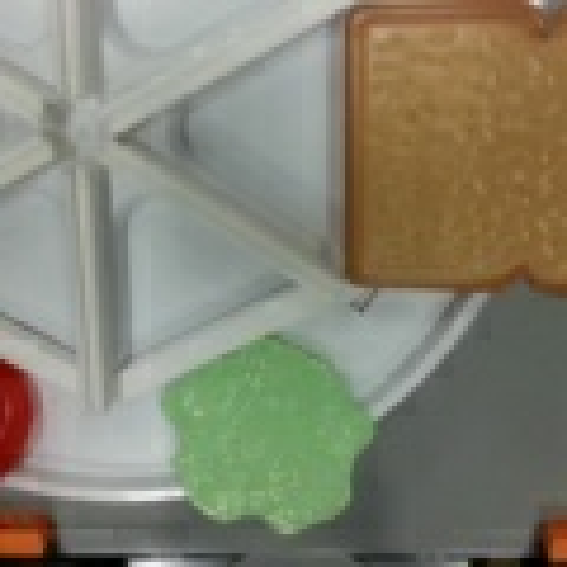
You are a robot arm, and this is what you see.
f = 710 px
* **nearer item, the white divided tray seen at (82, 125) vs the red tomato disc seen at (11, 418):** The white divided tray.
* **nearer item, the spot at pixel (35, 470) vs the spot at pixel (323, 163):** The spot at pixel (323, 163).
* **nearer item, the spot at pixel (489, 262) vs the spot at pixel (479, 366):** The spot at pixel (489, 262).
